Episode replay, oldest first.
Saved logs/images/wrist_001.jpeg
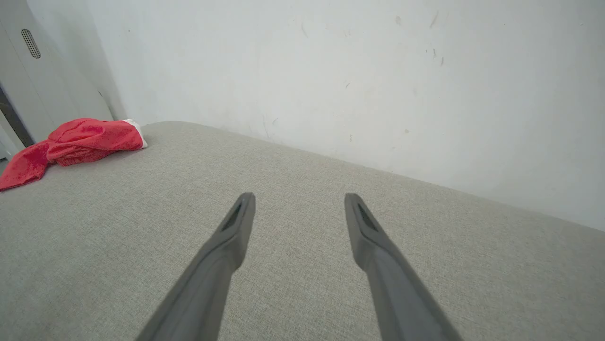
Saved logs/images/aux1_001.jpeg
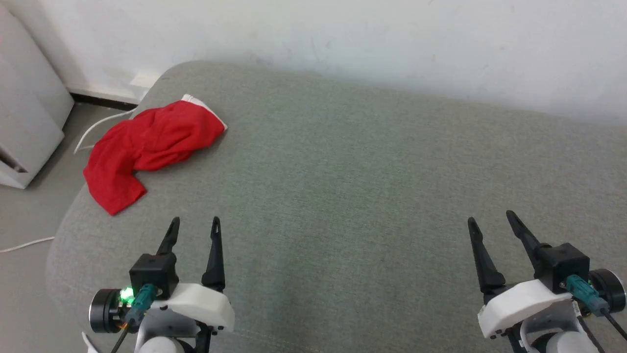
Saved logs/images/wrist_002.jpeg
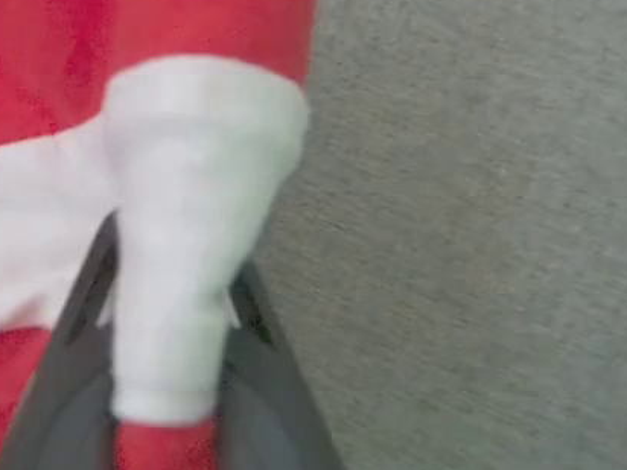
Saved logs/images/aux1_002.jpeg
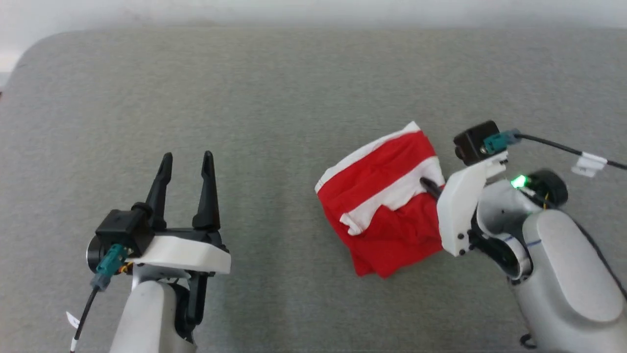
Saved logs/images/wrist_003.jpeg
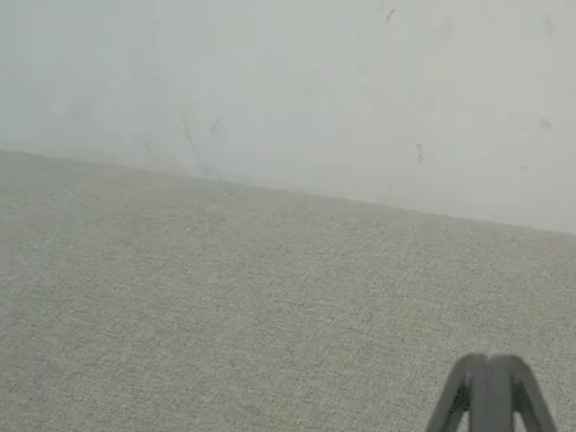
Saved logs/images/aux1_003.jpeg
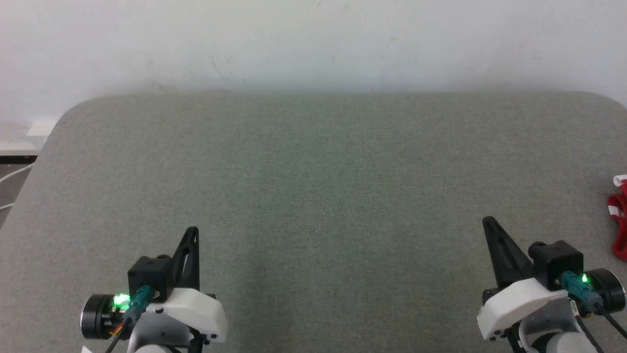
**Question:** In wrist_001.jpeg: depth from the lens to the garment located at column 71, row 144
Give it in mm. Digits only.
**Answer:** 388

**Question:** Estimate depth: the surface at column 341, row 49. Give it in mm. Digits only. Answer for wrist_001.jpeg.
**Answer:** 509

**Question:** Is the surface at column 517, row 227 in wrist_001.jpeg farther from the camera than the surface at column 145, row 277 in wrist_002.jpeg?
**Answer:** yes

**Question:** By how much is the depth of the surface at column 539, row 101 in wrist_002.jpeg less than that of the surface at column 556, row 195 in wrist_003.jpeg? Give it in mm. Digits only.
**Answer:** 409

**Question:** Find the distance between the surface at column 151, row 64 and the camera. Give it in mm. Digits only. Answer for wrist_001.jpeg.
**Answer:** 788

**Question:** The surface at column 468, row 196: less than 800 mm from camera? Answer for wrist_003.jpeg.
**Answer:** yes

